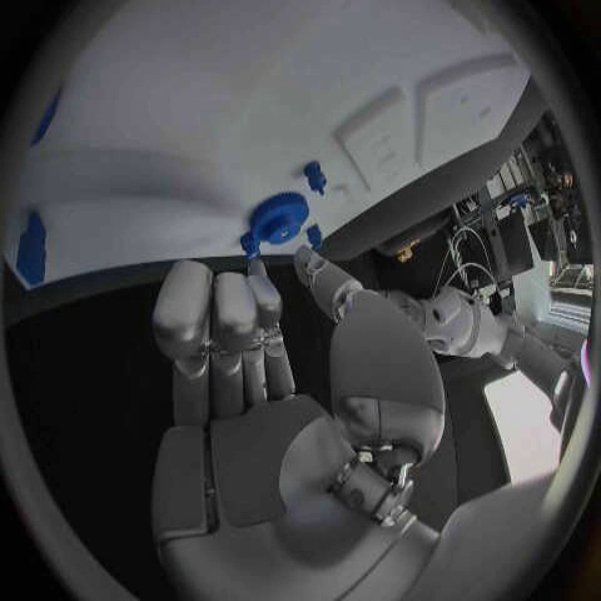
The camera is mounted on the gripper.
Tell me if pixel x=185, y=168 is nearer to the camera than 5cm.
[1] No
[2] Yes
1
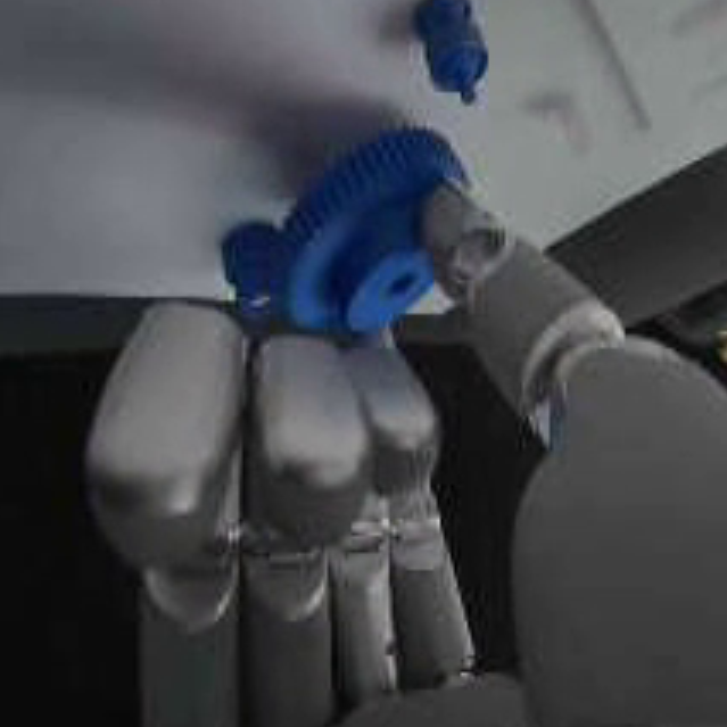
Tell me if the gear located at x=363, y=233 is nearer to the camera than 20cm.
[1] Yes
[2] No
1
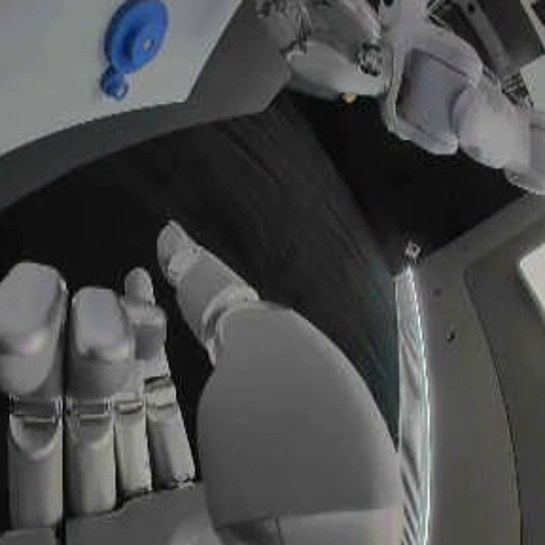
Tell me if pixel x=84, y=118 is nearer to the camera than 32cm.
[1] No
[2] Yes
2
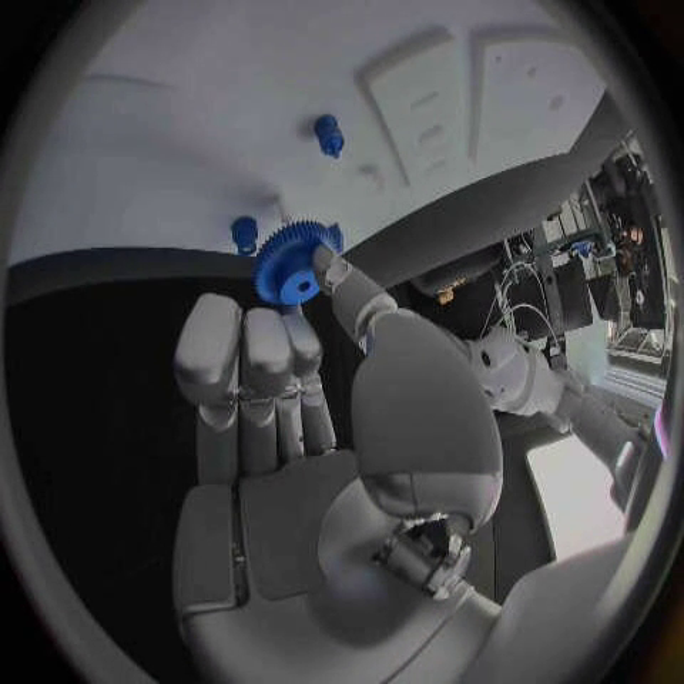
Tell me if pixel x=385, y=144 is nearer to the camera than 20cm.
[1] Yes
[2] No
1
